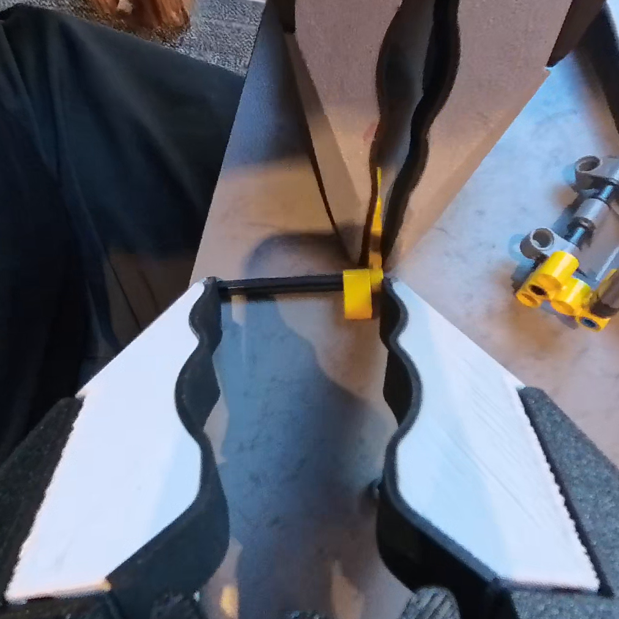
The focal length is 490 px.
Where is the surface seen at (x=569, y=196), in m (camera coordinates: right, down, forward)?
(0.083, -0.035, 0.162)

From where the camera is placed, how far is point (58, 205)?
0.26 metres

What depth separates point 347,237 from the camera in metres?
0.15

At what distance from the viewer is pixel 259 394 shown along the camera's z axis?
0.484 feet

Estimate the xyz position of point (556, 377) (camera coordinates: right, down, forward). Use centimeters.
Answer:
(7.4, 2.1, 14.8)

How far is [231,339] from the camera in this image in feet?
0.50

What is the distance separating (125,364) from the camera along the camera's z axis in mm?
99

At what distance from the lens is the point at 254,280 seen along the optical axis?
0.15 metres

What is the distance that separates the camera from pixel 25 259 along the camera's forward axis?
21.2 cm

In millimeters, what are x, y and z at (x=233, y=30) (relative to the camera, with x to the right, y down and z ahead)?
(-149, -529, 980)

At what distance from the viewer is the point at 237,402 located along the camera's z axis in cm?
14.7

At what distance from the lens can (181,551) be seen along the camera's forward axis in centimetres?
6.6
